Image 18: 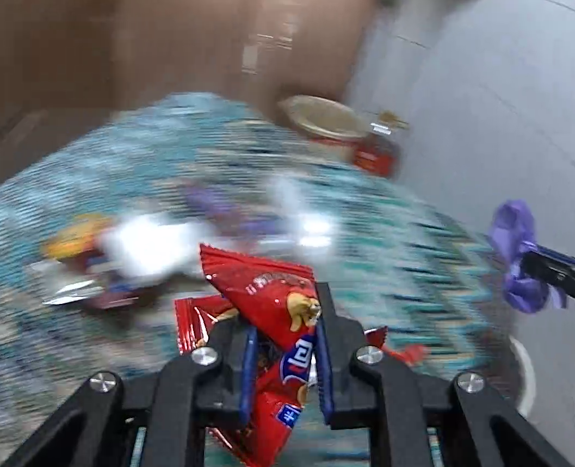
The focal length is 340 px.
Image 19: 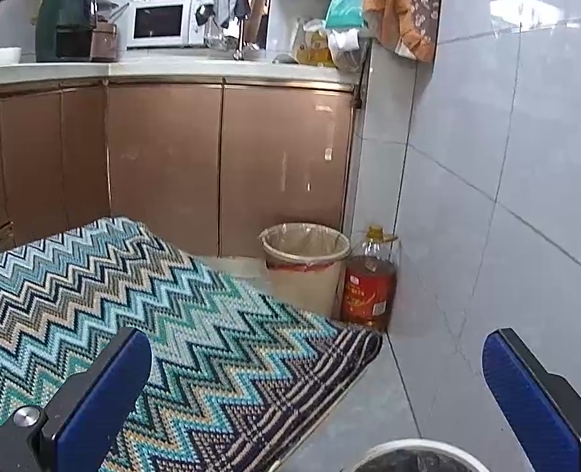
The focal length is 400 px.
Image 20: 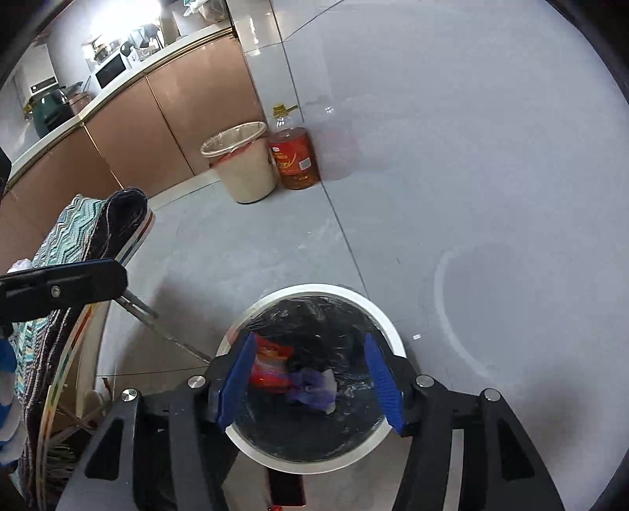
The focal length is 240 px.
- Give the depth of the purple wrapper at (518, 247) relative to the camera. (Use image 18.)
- 21.8 cm from the camera.
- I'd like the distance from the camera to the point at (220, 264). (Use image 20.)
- About 79.2 cm.
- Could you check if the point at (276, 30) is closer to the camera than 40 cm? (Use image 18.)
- No
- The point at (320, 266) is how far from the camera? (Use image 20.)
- Looks like 70.8 cm.
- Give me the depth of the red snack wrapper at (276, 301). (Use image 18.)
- 9.9 cm from the camera.
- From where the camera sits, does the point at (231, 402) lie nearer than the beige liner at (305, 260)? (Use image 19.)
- Yes
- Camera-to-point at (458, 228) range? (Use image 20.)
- Approximately 13.8 cm.
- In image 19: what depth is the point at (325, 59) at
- Roughly 152.6 cm.
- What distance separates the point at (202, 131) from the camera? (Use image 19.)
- That's 131.3 cm.
